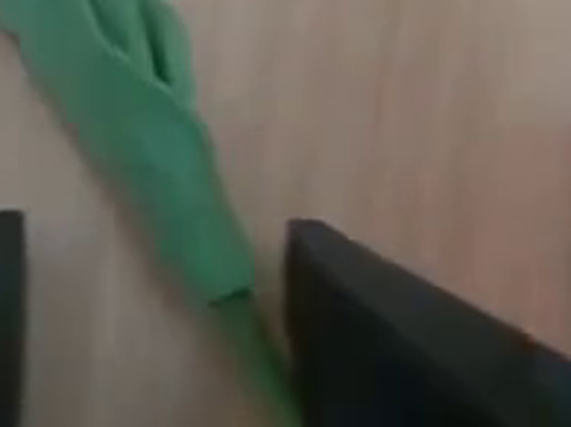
the stem @ (229, 305) distance to camera: 10 centimeters
the point at (510, 419) compared to the point at (71, 410), nearer: The point at (510, 419)
the point at (335, 135) camera distance: 11 centimeters
